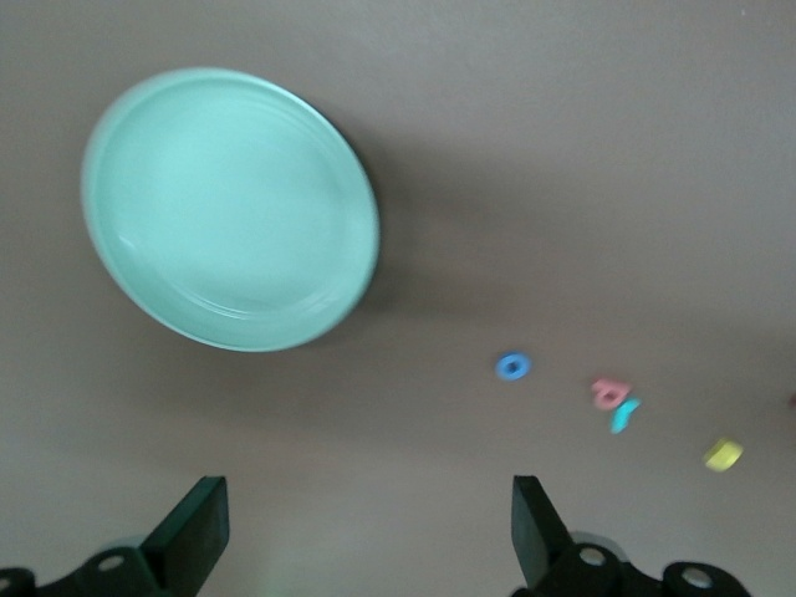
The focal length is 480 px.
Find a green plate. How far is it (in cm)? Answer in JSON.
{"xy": [230, 212], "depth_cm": 34.8}
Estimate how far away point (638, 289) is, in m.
0.379
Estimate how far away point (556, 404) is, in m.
0.427
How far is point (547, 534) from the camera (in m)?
0.115
